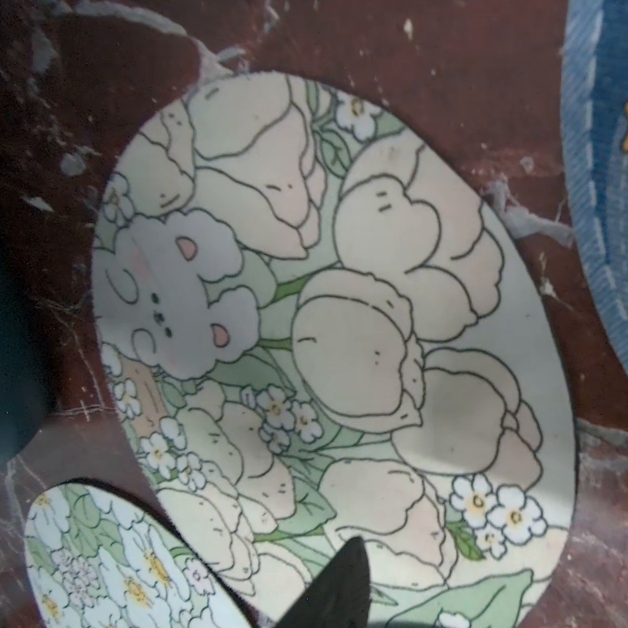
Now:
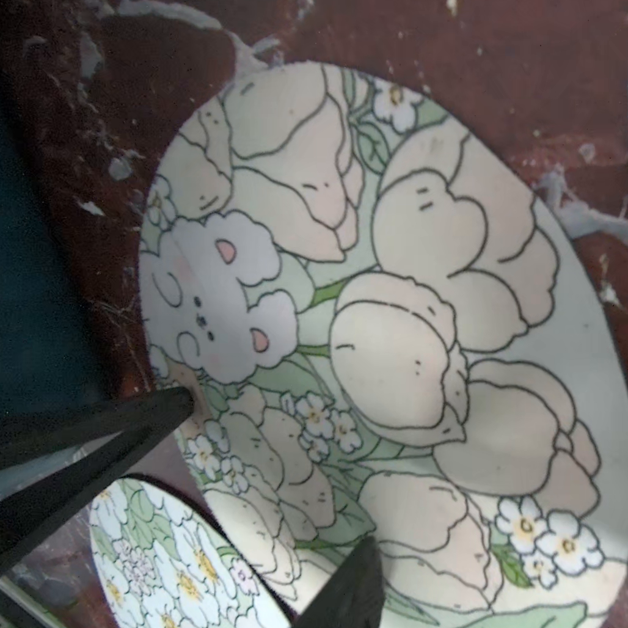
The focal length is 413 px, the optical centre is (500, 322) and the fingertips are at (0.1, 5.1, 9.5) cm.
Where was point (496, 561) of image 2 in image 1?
[451, 537]
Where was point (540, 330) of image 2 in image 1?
[488, 321]
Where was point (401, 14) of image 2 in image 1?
[362, 34]
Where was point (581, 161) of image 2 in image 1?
[522, 172]
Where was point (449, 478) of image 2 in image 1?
[406, 461]
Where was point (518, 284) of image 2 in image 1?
[469, 280]
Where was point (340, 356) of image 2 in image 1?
[302, 349]
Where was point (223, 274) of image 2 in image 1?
[183, 271]
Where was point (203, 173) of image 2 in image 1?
[164, 172]
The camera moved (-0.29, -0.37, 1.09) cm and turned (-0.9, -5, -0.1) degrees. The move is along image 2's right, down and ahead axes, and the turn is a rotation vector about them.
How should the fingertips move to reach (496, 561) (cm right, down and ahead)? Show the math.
Same point in image 1: (451, 537)
Lens distortion: small
Without the rotation = (451, 537) rotated by (0.9, 5, 0.1) degrees = (487, 527)
Parallax in y = 527 − 561 = -34 px
Pixels from centre = 527 − 322 = 205 px
Depth = (focal length × move down − pixels from centre × move ahead) ÷ parallax = (413 × (-0.37) − 205 × 1.09) ÷ (-34) = (-152.81 − 223.45) ÷ (-34) = -376.26 ÷ (-34) = 11.1 cm
Right of the camera ≈ -0.1 cm
Down from the camera ≈ 6.0 cm
Offset = (right, down, depth) − fingertips = (-0.1, 6.0, 11.1) − (0.1, 5.1, 9.5) = (-0.2, 0.9, 1.6) cm
Between the fingers? maybe
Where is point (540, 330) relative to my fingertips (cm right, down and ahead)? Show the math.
Same point in image 1: (488, 321)
Lens distortion: small
Without the rotation = (488, 321) rotated by (0.9, 5, 0.1) degrees = (524, 315)
Parallax in x = 524 − 540 = -16 px
Pixels from centre = 524 − 500 = 24 px
Depth = (focal length × move right − pixels from centre × move ahead) ÷ parallax = (413 × (-0.29) − 24 × 1.09) ÷ (-16) = (-119.77 − 26.16) ÷ (-16) = -145.93 ÷ (-16) = 9.1 cm
Right of the camera = (x − centre x) × depth ÷ focal length = (540 − 500) × 9.1 ÷ 413 = 0.9 cm
Down from the camera = (y − centre y) × depth ÷ focal length = (330 − 322) × 9.1 ÷ 413 = 0.2 cm
Offset = (right, down, depth) − fingertips = (0.9, 0.2, 9.1) − (0.1, 5.1, 9.5) = (0.8, -4.9, -0.4) cm
Between the fingers? no
